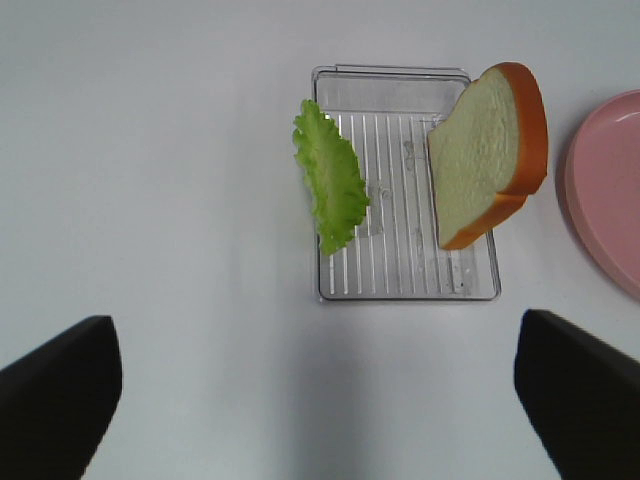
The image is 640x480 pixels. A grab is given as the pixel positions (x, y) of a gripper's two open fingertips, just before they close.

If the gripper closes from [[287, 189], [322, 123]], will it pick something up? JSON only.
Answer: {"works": false, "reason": "slips"}

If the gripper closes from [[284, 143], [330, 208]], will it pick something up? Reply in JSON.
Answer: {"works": false, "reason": "slips"}

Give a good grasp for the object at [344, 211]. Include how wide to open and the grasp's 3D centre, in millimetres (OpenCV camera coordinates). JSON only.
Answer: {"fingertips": [[284, 174], [367, 173]], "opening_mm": 60, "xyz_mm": [6, -32, 354]}

